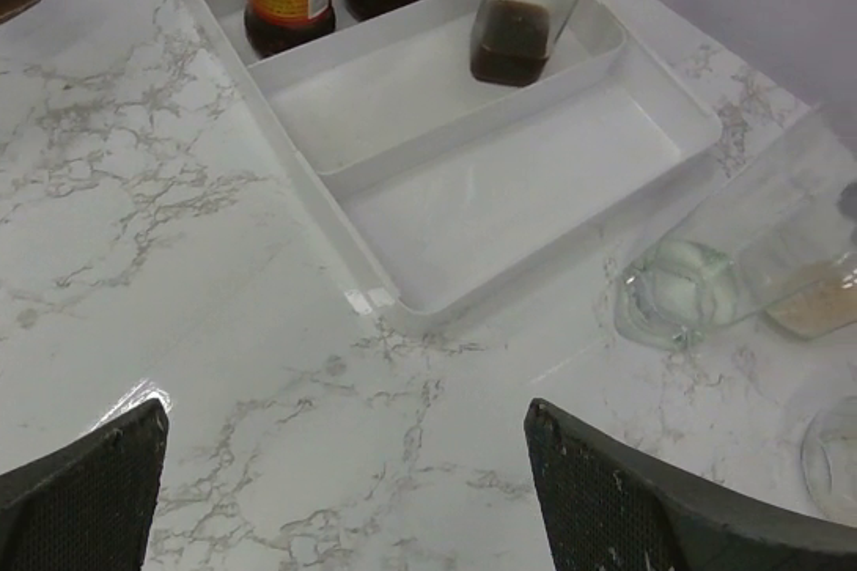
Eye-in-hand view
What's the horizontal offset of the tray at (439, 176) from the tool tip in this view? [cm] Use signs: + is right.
+6.6
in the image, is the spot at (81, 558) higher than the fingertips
no
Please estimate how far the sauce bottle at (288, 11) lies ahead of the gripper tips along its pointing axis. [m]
0.338
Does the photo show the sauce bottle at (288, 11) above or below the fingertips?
above
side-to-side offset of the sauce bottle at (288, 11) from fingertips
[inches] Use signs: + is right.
-1.4
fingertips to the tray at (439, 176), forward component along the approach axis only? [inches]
11.0
